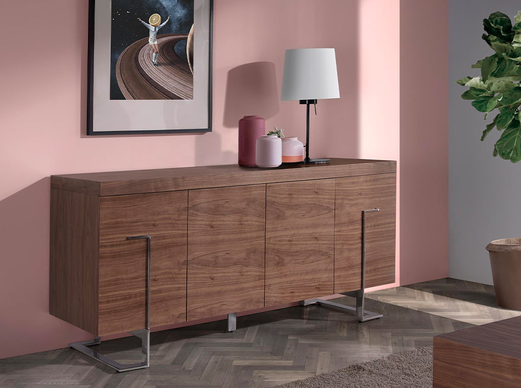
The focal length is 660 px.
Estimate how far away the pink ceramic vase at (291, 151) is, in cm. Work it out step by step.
Edges: (292, 136), (292, 162)
Actual size: about 13.9 cm
Size in pixels = 162 - 136 = 26 px
Depth = focal length * actual size / size in pixels = 660 * 13.9 / 26 = 352.8 cm
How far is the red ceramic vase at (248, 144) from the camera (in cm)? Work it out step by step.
Edges: (252, 115), (251, 167)
Actual size: about 27.1 cm
Size in pixels = sqrt((252 - 251)^2 + (167 - 115)^2) = 52 px
Depth = focal length * actual size / size in pixels = 660 * 27.1 / 52 = 344.0 cm
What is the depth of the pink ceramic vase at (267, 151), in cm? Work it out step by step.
Edges: (268, 135), (268, 167)
Actual size: about 16.4 cm
Size in pixels = 167 - 135 = 32 px
Depth = focal length * actual size / size in pixels = 660 * 16.4 / 32 = 338.2 cm
